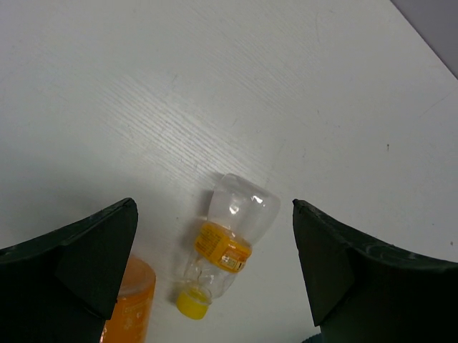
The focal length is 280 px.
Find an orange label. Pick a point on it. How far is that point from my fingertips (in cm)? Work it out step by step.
Where the fingertips would meet: at (213, 205), depth ≈ 14.9 cm
Orange label: at (226, 250), depth ≈ 25.9 cm
Forward = object depth - fingertip depth = 25.9 - 14.9 = 11.0 cm
Right of the fingertips ≈ 0.8 cm
Down from the fingertips ≈ 5.4 cm
Distance = sqrt(forward^2 + right^2 + down^2) = sqrt(11.0^2 + 0.8^2 + 5.4^2) = 12.3 cm
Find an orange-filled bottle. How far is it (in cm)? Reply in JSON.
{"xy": [126, 326], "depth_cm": 21.8}
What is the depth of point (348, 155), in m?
0.369
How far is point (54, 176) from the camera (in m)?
0.260
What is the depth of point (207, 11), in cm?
30.2
